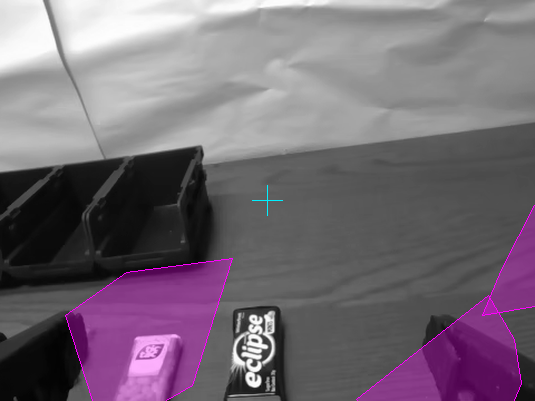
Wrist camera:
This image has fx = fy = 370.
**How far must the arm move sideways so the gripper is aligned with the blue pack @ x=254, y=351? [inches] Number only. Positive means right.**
-0.2

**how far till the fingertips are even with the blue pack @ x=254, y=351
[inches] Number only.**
4.1

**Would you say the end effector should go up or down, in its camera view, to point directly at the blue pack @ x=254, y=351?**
down

